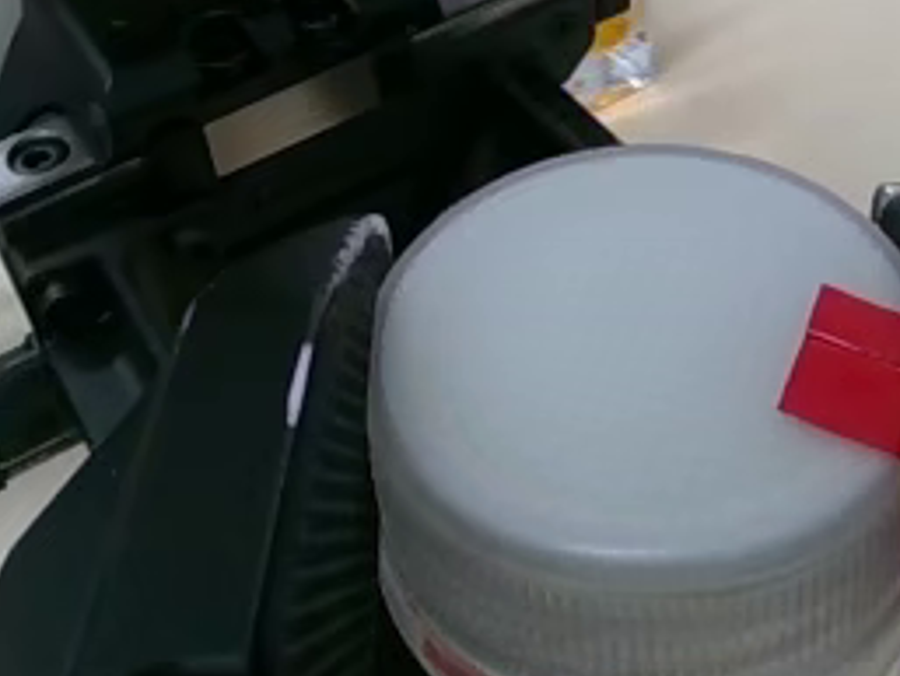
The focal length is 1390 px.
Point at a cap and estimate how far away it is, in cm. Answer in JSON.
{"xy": [625, 541], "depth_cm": 7.5}
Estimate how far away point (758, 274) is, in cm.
8.8
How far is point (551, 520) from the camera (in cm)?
7.7
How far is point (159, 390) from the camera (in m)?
0.074
